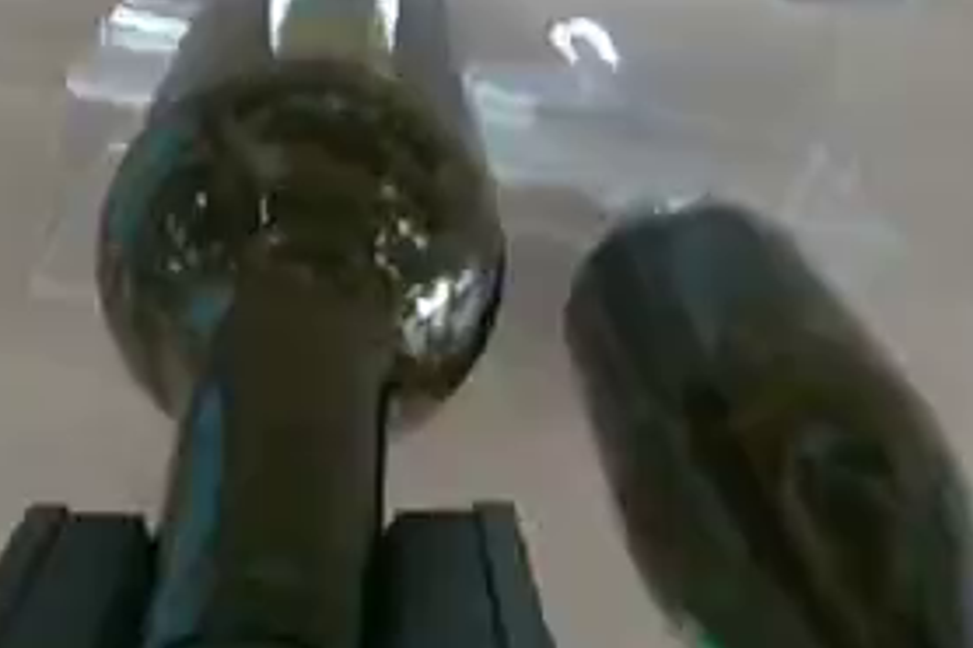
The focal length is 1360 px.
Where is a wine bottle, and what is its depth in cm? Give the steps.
Pixel: (785, 481)
Edges: (666, 606), (967, 501)
Size in the image = √((967 - 666)² + (606 - 501)²) = 319 px
Actual size ≈ 7.4 cm
Distance = focal length × actual size / size in the image = 1360 × 7.4 / 319 = 31.5 cm
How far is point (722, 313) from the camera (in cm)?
37.7
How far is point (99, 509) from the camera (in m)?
0.648
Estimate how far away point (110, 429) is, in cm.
63.5
